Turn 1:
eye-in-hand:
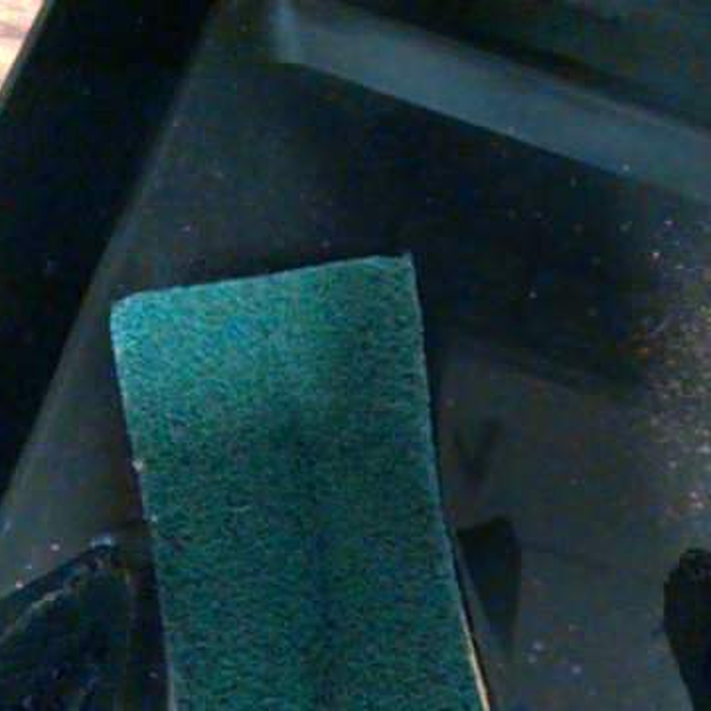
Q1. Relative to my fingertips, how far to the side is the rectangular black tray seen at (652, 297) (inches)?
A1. 2.4 in right.

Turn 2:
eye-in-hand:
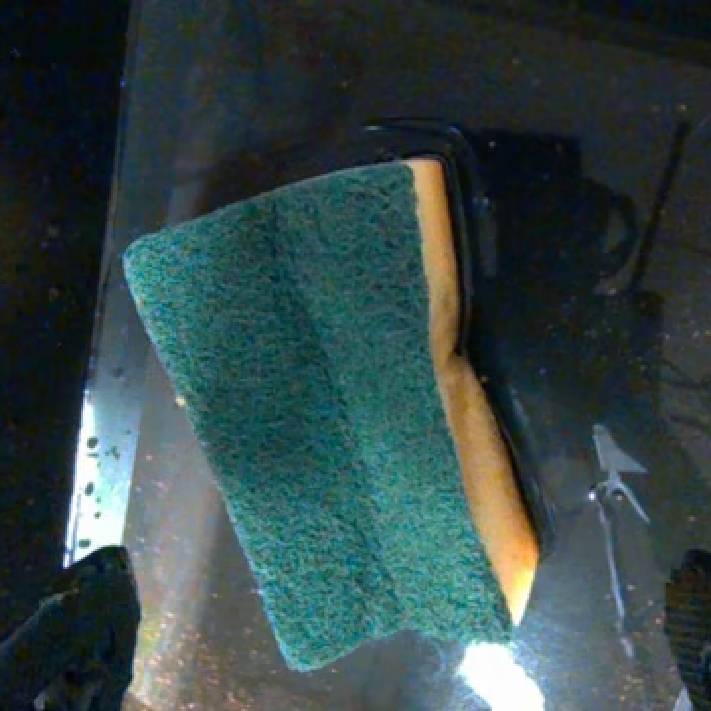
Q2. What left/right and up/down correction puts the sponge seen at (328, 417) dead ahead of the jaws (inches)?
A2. 0.5 in left; 0.5 in up.

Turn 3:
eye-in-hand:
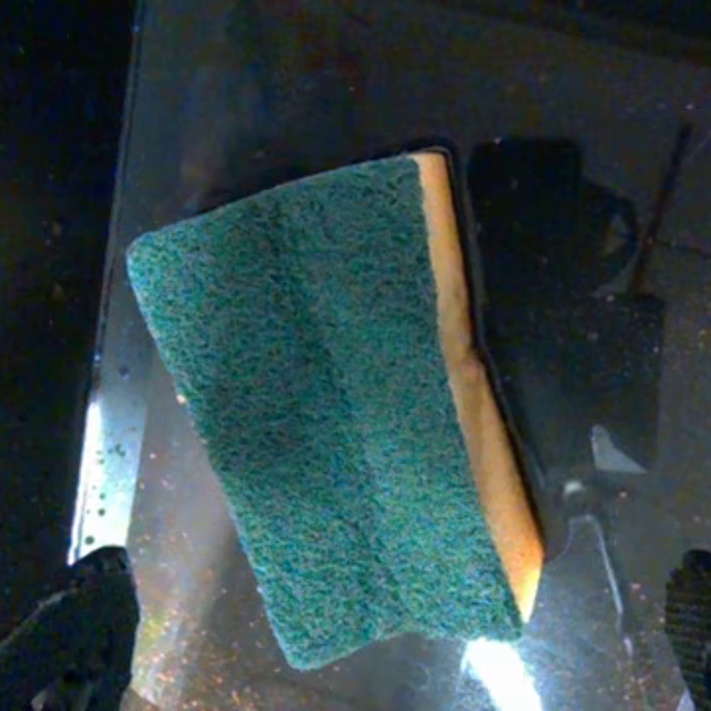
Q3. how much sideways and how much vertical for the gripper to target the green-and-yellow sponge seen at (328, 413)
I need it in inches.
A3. 0.5 in left; 0.6 in up.

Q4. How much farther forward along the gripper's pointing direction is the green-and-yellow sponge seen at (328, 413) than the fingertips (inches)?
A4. 1.0 in.

